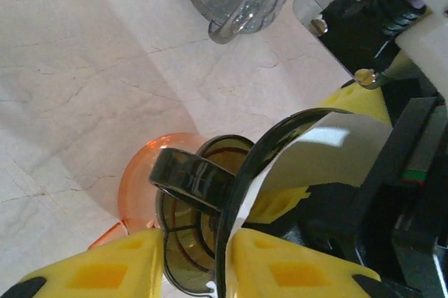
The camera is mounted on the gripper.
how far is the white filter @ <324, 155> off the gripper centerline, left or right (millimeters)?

51 right

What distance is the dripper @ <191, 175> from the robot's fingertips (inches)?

0.9

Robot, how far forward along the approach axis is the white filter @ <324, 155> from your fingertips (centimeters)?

3.7

